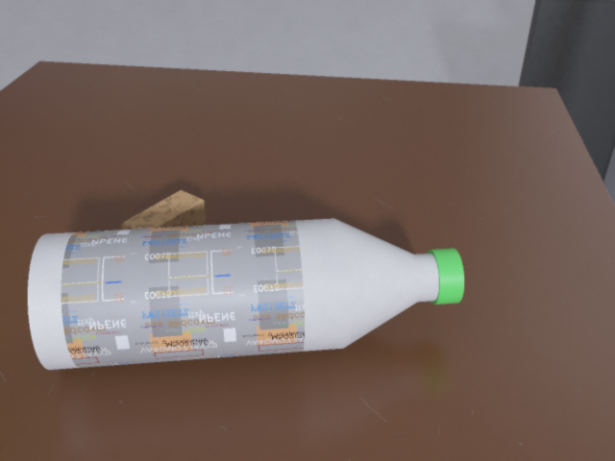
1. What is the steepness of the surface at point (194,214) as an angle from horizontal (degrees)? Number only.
90
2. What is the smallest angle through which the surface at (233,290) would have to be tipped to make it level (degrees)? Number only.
52
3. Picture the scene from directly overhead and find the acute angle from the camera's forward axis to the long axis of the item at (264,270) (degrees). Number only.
83
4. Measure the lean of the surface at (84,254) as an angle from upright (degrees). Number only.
77
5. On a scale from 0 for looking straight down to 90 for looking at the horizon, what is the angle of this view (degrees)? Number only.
56
